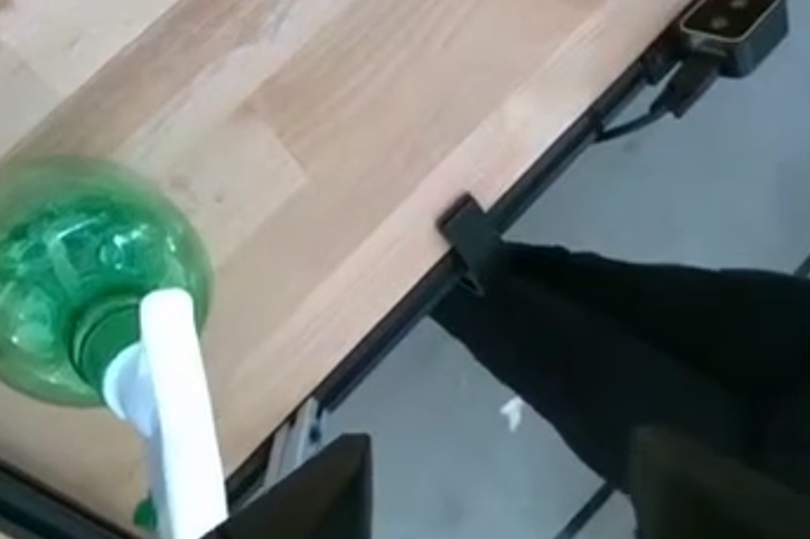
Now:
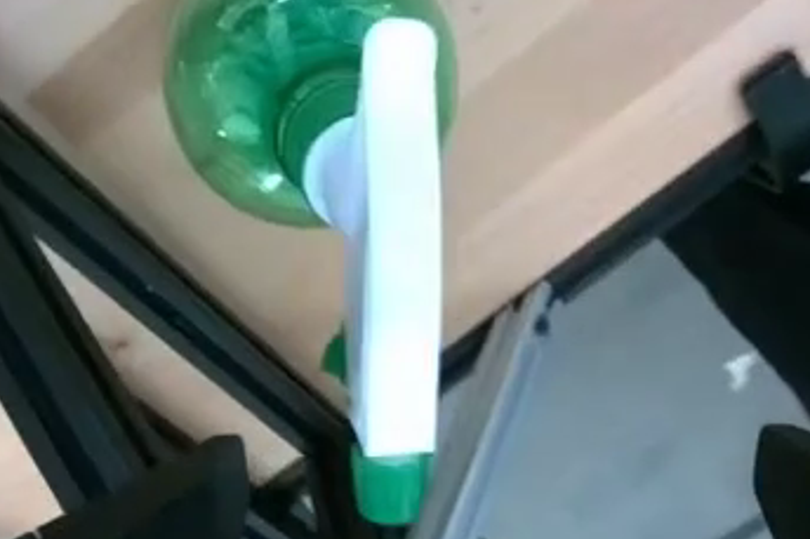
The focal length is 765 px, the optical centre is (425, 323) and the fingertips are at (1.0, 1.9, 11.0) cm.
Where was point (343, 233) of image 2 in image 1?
[141, 433]
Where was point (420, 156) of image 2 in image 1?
[192, 380]
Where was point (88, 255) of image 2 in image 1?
out of view
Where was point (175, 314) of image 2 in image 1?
out of view
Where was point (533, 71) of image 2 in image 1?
[272, 239]
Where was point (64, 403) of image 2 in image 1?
out of view
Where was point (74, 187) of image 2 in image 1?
out of view
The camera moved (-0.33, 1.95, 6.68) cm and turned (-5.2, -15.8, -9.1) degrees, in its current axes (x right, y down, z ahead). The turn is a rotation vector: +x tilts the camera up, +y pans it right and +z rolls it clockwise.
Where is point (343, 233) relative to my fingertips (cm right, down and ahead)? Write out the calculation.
In image 1: (141, 433)
Lens distortion: small
Without the rotation = (141, 433) rotated by (5.2, 15.8, 9.1) degrees = (357, 331)
Parallax in y = 331 - 233 = 98 px
Pixels from centre = 331 - 323 = 8 px
Depth = (focal length × move down - pixels from centre × move ahead) / parallax = (765 × 1.95 - 8 × 6.68) / 98 = (1491.75 - 53.44) / 98 = 1438.31 / 98 = 14.7 cm
Right of the camera = (x - centre x) × depth / focal length = (343 - 425) × 14.7 / 765 = -1.6 cm
Down from the camera = (y - centre y) × depth / focal length = (233 - 323) × 14.7 / 765 = -1.7 cm
Offset = (right, down, depth) - fingertips = (-1.6, -1.7, 14.7) - (1.0, 1.9, 11.0) = (-2.6, -3.6, 3.7) cm
If I closed now, would that point be between the fingertips? no
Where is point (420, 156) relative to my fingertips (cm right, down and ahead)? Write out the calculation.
In image 1: (192, 380)
Lens distortion: small
Without the rotation = (192, 380) rotated by (5.2, 15.8, 9.1) degrees = (409, 290)
Parallax in y = 290 - 156 = 134 px
Pixels from centre = 290 - 323 = -33 px
Depth = (focal length × move down - pixels from centre × move ahead) / parallax = (765 × 1.95 - (-33) × 6.68) / 134 = (1491.75 - (-220.44)) / 134 = 1712.19 / 134 = 12.8 cm
Right of the camera = (x - centre x) × depth / focal length = (420 - 425) × 12.8 / 765 = -0.1 cm
Down from the camera = (y - centre y) × depth / focal length = (156 - 323) × 12.8 / 765 = -2.8 cm
Offset = (right, down, depth) - fingertips = (-0.1, -2.8, 12.8) - (1.0, 1.9, 11.0) = (-1.1, -4.7, 1.8) cm
If I closed now, would that point be between the fingertips? no
